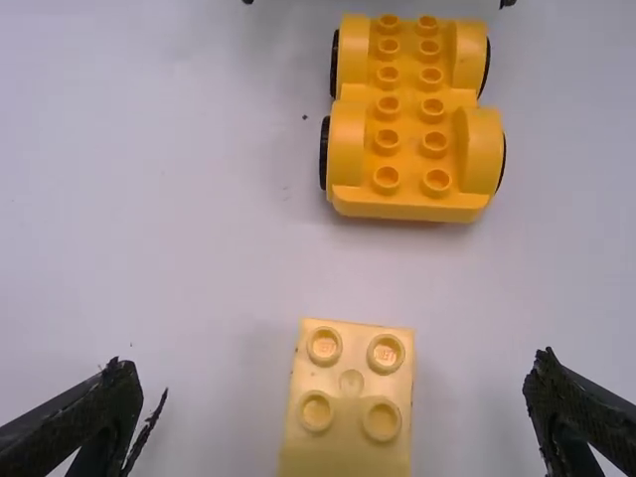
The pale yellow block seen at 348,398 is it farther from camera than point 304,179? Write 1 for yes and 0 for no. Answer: 0
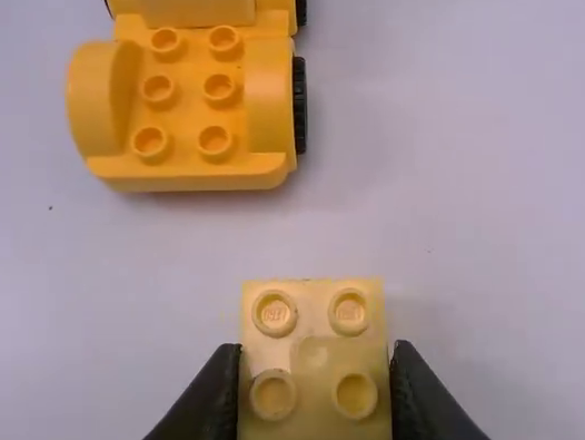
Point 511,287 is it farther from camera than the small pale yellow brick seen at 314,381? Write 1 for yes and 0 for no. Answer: 1
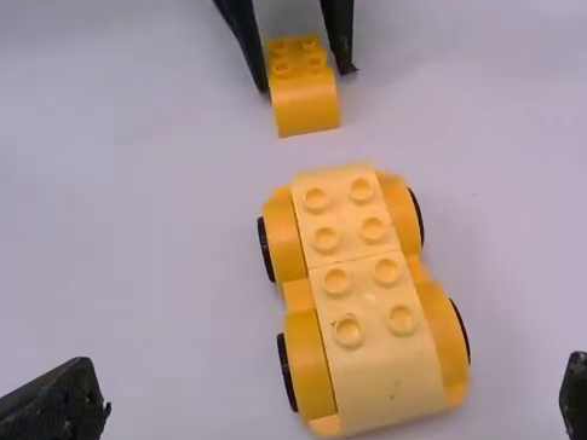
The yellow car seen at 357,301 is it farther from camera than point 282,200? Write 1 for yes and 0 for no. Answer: 0
